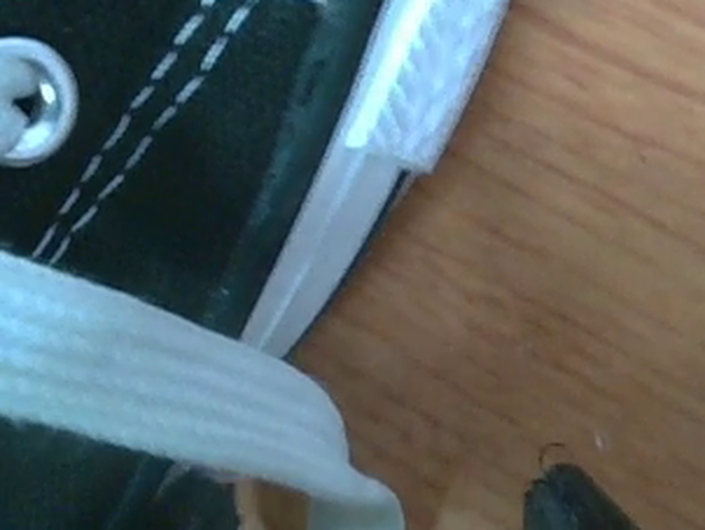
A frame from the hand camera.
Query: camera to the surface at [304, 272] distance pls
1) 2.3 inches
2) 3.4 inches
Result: 2
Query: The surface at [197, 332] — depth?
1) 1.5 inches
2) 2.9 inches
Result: 2
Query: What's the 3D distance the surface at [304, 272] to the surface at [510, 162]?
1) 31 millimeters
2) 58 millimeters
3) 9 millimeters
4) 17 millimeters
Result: 1
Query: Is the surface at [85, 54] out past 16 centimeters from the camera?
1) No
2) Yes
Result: 1
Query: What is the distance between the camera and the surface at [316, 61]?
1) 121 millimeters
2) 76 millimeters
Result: 2
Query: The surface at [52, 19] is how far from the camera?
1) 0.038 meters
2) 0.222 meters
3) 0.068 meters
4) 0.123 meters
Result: 3
